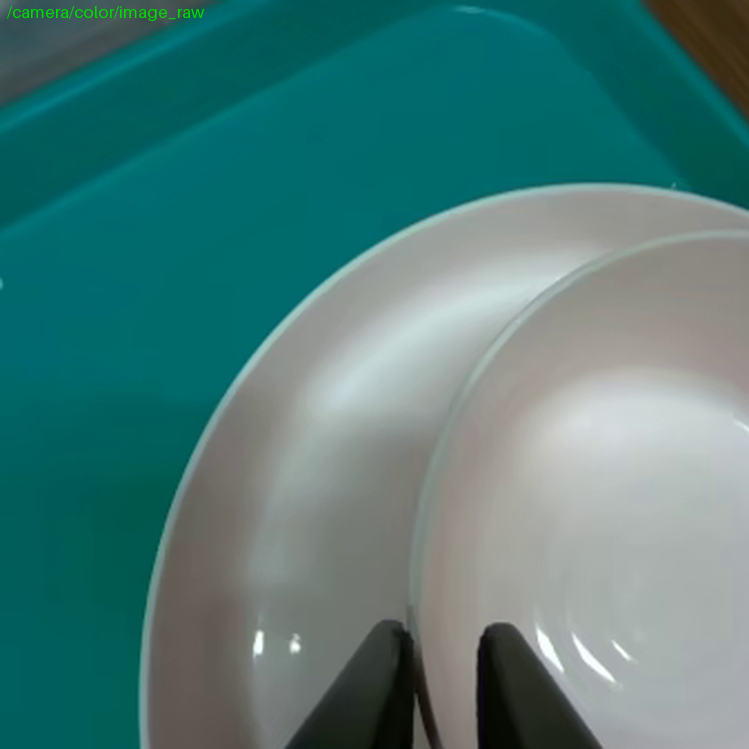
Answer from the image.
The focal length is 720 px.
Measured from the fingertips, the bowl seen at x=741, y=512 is 3 inches away.
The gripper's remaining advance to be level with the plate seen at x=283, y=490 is 2 inches.
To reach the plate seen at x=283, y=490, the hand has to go left.
